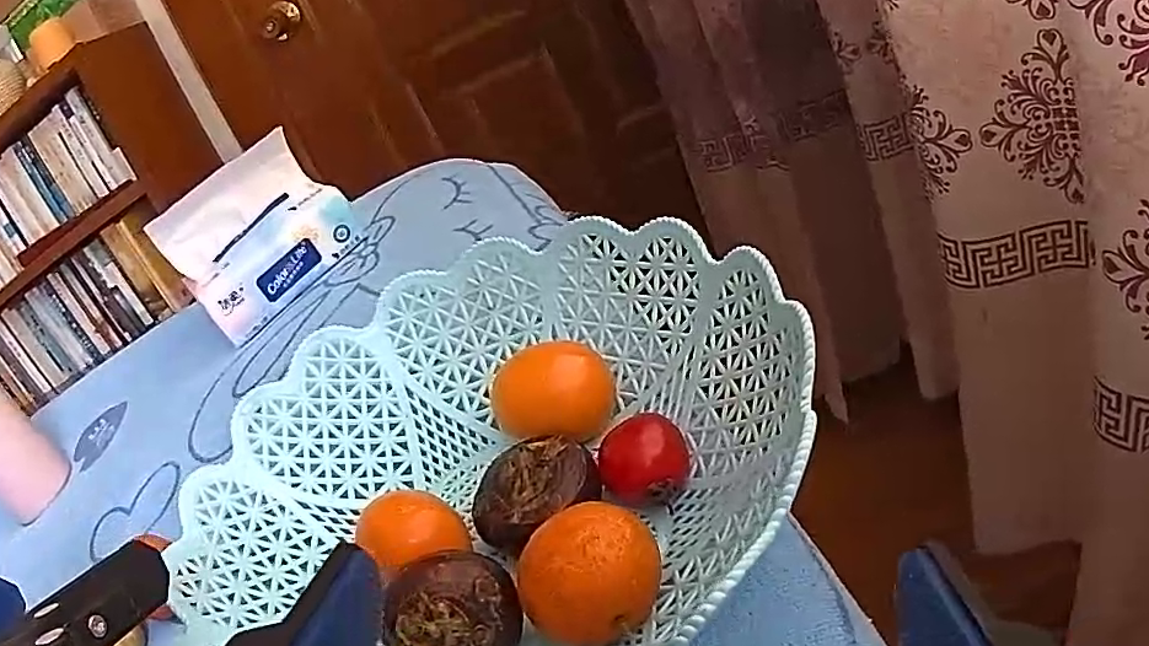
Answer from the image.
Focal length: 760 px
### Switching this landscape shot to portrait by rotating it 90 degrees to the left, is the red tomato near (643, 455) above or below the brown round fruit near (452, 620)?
Above

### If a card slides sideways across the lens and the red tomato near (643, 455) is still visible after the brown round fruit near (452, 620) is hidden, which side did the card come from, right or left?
Left

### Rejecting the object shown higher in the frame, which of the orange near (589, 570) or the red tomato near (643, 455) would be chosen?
The orange

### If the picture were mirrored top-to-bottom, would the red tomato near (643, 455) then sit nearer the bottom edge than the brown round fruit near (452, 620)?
Yes

